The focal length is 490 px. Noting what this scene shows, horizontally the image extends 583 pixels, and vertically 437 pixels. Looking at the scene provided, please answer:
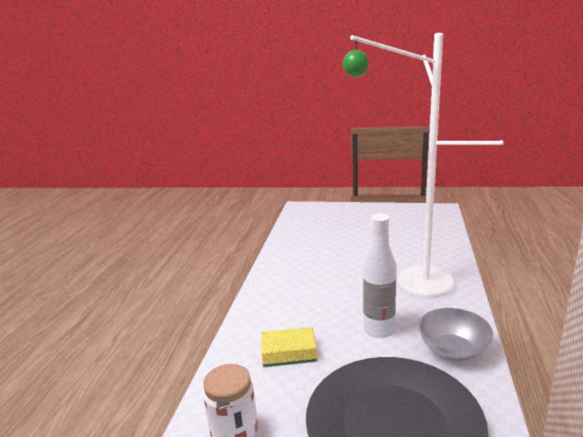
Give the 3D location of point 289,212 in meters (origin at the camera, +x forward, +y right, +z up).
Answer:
(1.467, -0.006, 0.018)

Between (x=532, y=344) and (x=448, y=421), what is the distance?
1771 mm

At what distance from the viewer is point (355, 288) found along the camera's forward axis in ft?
3.472

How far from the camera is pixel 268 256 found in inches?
48.04

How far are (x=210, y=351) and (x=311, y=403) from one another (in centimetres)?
23.9

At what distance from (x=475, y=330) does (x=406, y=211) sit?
592 millimetres

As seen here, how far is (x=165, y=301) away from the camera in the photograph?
2.764m

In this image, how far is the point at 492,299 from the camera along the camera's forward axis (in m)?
2.558

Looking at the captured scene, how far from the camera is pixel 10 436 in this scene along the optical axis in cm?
194.8

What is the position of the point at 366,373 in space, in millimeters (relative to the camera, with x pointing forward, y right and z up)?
(798, 123, -255)

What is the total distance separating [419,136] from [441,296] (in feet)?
5.789

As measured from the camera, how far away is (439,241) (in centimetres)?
123.0

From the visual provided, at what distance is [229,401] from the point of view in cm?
66.1

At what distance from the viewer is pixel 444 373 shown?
0.777m

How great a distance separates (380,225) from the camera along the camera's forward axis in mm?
820

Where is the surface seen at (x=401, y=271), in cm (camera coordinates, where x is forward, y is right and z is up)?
(110.8, 25.1, -12.2)

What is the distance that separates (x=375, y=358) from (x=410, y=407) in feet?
0.353

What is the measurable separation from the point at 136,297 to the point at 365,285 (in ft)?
7.330
